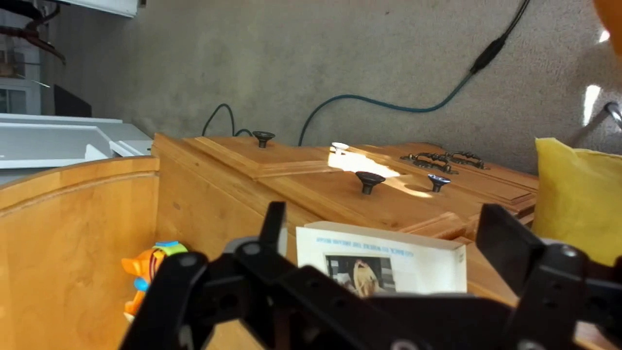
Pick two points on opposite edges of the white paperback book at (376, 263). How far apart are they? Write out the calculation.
Actual size ≈ 10.1 cm
Edge pixels: (297, 252), (466, 277)
Size in pixels = √((466 − 297)² + (277 − 252)²) = 171 px
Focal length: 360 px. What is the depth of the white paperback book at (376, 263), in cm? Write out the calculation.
Distance from the camera = focal length × actual size / size in pixels = 360 × 10.1 / 171 = 21.3 cm
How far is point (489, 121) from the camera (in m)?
0.874
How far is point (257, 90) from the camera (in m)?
1.596
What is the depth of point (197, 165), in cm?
40.3
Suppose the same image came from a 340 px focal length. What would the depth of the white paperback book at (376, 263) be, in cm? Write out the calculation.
Distance from the camera = focal length × actual size / size in pixels = 340 × 10.1 / 171 = 20.1 cm
